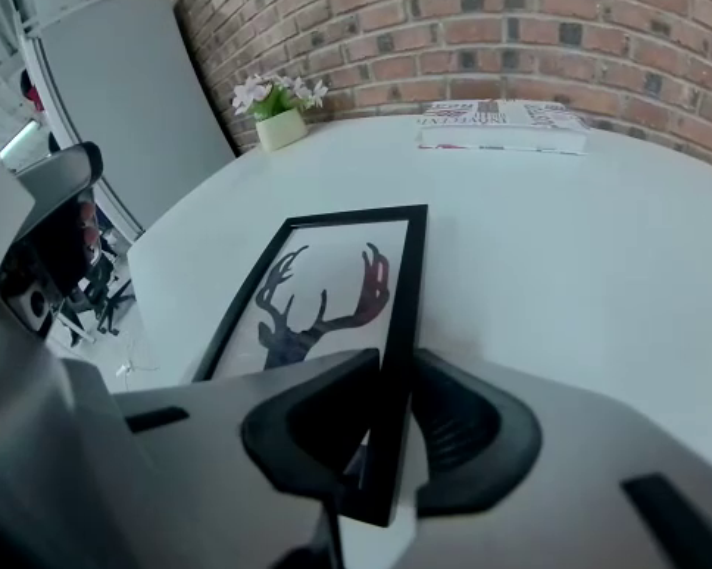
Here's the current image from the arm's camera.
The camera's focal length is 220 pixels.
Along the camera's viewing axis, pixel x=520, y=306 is 5.0 inches out.
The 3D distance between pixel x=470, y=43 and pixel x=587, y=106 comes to 10.3 inches.
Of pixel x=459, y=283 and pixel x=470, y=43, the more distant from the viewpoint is pixel x=470, y=43.
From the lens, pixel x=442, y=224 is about 7.4 inches away.
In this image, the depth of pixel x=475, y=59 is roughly 9.5 inches.
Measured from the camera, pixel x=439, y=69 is 11.7 inches away.
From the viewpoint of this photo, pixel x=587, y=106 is 7.2 inches away.
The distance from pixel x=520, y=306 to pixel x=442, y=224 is 4.0 inches.
